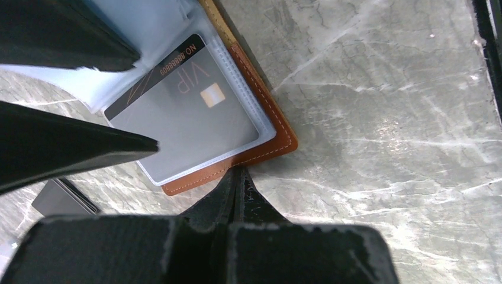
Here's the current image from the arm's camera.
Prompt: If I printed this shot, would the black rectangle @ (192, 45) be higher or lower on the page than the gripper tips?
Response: higher

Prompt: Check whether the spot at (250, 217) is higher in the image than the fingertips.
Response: no

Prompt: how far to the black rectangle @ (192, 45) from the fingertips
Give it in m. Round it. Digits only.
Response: 0.07

